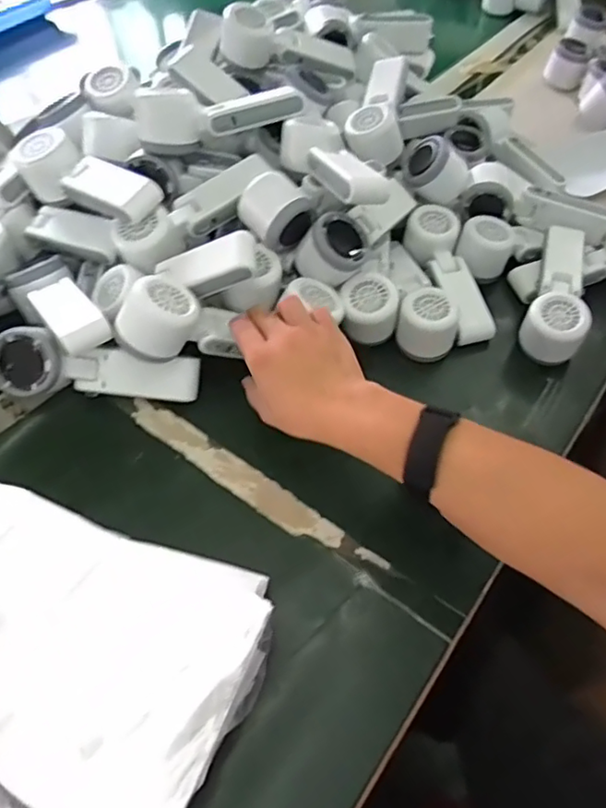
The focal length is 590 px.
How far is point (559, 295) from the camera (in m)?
0.58
